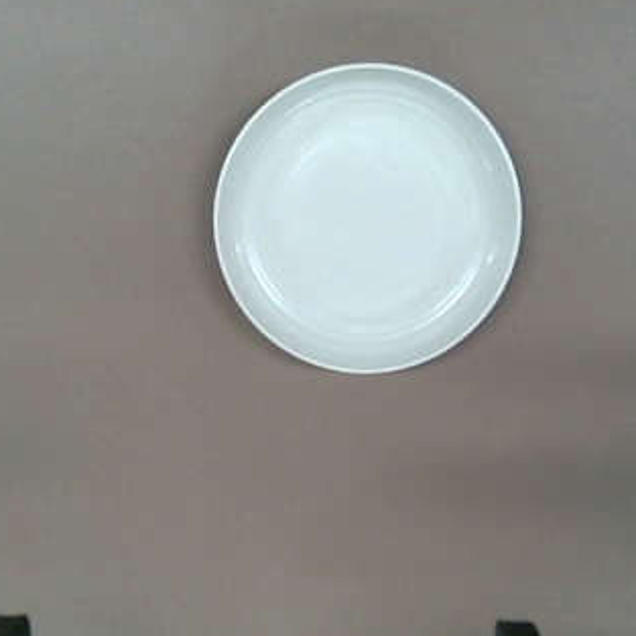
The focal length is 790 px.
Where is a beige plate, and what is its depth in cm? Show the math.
Location: (370, 218)
Opposite edges: (367, 64), (367, 374)
Apparent span = 374 - 64 = 310 px
Actual span ~ 20.0 cm
Distance = focal length * actual span / apparent span = 790 * 20.0 / 310 = 51.0 cm
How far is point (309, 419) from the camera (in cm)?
56.6
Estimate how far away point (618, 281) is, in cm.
53.7
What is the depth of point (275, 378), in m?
0.559
